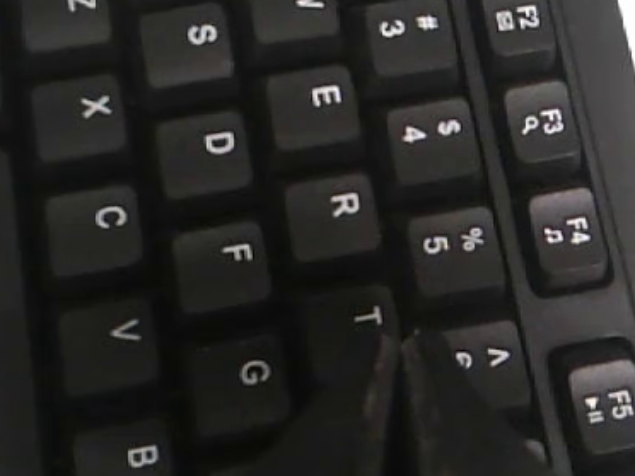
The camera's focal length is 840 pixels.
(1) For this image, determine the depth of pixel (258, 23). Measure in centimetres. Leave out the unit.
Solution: 14.3
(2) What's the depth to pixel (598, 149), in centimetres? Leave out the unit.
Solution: 14.1
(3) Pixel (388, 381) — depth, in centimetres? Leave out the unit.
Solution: 9.9
